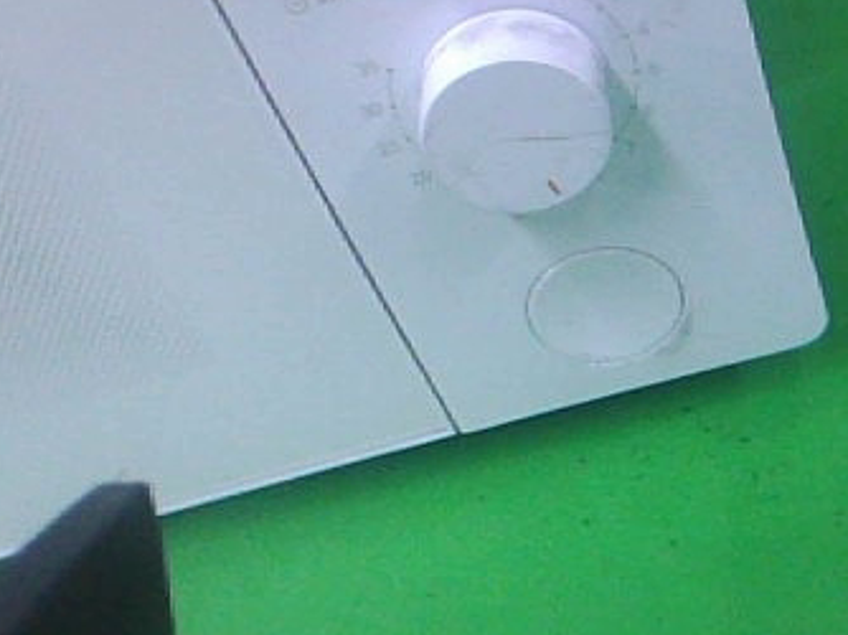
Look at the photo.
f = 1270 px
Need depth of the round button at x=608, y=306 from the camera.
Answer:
286 millimeters
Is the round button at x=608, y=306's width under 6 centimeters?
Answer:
yes
